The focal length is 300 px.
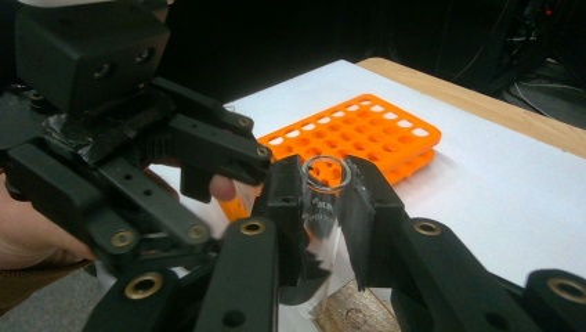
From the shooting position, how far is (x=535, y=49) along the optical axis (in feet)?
5.189

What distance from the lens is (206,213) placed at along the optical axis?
334mm

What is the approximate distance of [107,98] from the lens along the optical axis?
0.413ft

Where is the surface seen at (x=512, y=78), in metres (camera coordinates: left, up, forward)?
(-1.166, 0.468, 1.574)

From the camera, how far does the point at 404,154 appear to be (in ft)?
0.997

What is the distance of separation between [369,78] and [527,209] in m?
0.333

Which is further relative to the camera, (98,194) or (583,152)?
(583,152)

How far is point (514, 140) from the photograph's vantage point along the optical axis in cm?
37.3

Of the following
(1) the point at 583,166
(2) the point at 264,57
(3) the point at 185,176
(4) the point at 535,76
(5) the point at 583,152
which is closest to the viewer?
(3) the point at 185,176

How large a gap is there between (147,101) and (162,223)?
6.9 centimetres

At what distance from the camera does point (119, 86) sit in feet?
0.422

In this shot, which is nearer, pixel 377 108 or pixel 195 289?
pixel 195 289

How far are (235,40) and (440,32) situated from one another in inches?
37.06

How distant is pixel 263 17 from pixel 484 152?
0.956 metres

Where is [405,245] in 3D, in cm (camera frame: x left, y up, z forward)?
(-2.5, -1.7, 6.6)

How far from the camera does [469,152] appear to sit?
36.5 cm

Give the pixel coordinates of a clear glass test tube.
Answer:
(325,198)

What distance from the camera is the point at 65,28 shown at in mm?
100
